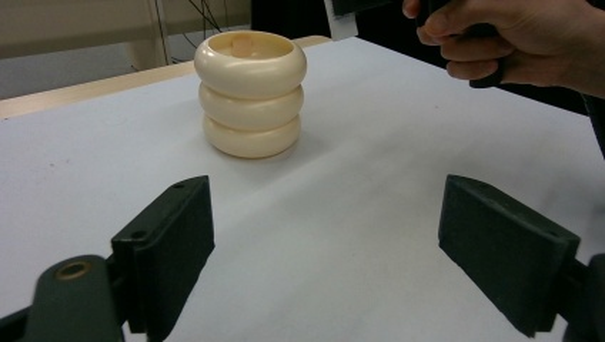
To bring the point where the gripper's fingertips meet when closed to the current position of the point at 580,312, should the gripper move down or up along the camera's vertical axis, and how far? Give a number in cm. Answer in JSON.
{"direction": "down", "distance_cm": 2.0}

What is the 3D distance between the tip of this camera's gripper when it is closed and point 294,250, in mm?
135

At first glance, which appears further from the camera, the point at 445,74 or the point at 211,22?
the point at 211,22

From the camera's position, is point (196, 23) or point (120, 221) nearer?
point (120, 221)

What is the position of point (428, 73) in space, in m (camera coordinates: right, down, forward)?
(0.224, -0.175, 0.549)

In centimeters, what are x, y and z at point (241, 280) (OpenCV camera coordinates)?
(-4.2, 7.5, 21.3)

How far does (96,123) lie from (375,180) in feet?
1.018

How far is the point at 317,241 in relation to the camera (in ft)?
0.803

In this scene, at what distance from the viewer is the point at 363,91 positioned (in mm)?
468

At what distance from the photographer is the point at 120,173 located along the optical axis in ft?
0.933

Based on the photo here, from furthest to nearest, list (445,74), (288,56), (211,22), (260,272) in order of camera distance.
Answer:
(211,22)
(445,74)
(288,56)
(260,272)

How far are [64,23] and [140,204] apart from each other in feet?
4.849

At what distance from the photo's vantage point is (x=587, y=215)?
299 millimetres

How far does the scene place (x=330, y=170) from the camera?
315 mm

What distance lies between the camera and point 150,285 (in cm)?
6.6

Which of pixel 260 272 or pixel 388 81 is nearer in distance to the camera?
pixel 260 272

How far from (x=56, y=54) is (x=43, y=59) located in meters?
0.051

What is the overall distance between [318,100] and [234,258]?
273 mm

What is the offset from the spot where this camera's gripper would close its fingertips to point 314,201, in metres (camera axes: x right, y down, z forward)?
(0.001, 0.020, 0.165)

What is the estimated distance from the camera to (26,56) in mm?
1274

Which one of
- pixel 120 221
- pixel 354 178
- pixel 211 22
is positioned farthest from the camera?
pixel 211 22

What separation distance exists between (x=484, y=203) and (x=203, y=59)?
252mm

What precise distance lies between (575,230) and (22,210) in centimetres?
47.4

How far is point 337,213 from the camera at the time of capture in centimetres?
27.0

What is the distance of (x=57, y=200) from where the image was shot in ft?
0.833

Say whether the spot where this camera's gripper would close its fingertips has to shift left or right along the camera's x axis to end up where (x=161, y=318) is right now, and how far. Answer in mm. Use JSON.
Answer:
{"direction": "left", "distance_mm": 41}

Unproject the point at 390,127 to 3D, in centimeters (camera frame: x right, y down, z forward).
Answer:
(11.1, -5.6, 39.3)
